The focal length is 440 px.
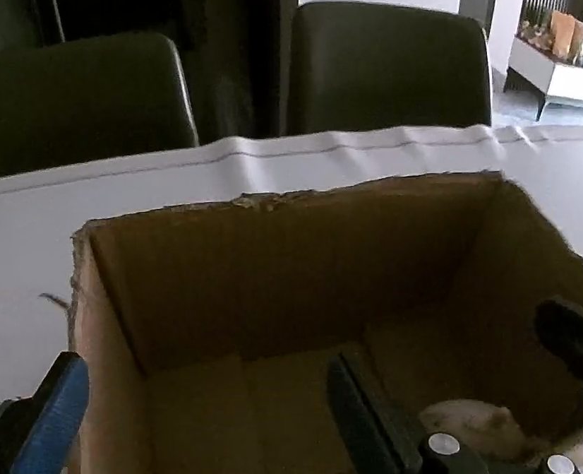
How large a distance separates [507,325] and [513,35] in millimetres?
2722

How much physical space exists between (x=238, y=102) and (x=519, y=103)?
6.188 ft

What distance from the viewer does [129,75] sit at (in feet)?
1.57

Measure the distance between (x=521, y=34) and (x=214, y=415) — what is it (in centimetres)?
280.2

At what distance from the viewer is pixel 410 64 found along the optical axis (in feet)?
2.21

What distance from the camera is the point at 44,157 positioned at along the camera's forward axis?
0.48 metres

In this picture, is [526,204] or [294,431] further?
[294,431]

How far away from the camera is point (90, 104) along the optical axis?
1.563ft

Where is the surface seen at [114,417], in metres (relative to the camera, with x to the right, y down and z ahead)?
(-0.073, 0.078, 0.162)

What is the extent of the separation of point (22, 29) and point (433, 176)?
1359 mm

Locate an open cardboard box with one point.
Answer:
(113, 403)

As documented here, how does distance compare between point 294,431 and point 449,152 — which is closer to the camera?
point 294,431

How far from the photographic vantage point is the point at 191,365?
0.28 m

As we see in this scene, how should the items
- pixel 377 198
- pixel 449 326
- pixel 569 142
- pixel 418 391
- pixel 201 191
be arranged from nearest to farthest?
pixel 377 198 → pixel 418 391 → pixel 449 326 → pixel 201 191 → pixel 569 142

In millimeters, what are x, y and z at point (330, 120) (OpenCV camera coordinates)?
(68, -188, 689)

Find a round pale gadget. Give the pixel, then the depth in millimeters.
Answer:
[473,424], 194 millimeters

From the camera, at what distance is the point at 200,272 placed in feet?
0.69

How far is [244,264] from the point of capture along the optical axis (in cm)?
21.7

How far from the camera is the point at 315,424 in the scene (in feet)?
0.86
